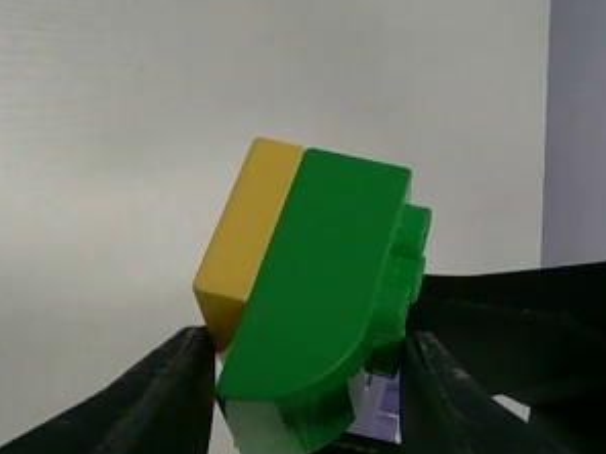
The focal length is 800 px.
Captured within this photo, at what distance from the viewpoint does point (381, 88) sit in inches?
18.00

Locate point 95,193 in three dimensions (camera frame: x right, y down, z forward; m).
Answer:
(-0.077, -0.012, 0.302)

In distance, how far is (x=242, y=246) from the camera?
0.13 m

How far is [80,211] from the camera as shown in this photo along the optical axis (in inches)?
11.70

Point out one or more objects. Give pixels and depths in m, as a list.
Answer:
- green brick (324, 289): 0.127 m
- yellow brick (246, 236): 0.132 m

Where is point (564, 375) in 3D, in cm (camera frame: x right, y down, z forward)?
(6.2, 3.5, 18.6)

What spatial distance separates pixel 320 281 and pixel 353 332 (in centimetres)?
1.0

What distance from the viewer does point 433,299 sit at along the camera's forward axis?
17.5cm

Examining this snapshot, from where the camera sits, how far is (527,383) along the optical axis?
0.647ft

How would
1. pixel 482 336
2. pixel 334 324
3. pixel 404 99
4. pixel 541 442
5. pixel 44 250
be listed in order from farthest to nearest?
pixel 404 99 → pixel 44 250 → pixel 482 336 → pixel 334 324 → pixel 541 442

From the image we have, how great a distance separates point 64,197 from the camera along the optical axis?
0.954 ft

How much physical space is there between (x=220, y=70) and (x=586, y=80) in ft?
1.50

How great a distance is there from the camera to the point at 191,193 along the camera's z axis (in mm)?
342

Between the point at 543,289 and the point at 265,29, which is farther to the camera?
the point at 265,29

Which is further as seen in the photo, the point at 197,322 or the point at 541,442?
the point at 197,322

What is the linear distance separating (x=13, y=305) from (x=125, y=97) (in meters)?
0.09

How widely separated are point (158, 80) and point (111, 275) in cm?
7.9

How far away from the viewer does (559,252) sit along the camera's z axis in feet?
2.44
